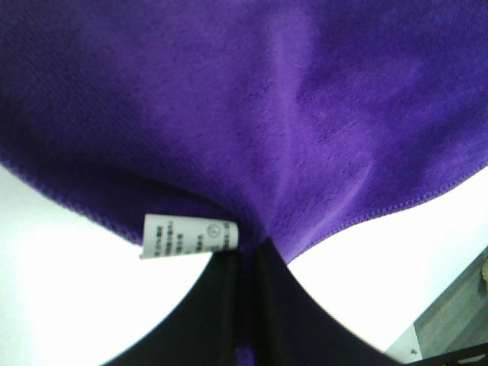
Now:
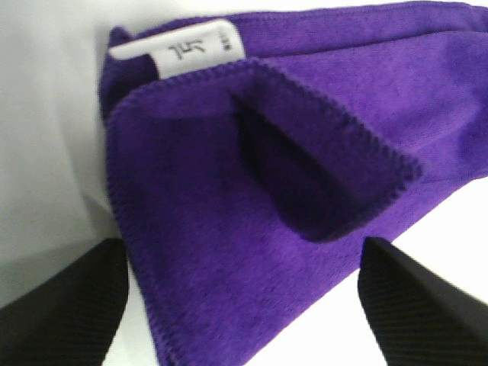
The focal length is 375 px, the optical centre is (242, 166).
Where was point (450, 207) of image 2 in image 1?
out of view
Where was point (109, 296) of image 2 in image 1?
on the gripper
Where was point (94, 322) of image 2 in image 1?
on the gripper
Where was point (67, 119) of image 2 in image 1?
out of view
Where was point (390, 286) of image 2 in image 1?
on the gripper
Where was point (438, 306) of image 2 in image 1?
on the gripper
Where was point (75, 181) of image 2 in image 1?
out of view
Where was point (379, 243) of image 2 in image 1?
on the gripper
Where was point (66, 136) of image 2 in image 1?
out of view
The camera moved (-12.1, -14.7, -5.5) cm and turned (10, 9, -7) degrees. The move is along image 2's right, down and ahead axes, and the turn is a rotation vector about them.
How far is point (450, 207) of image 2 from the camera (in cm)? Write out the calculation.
In image 1: out of view, so can't triangulate
Estimated depth ≈ 27.0 cm
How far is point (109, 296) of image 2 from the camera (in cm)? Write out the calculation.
In image 1: it moves with the camera, so can't triangulate
Estimated depth ≈ 10.6 cm
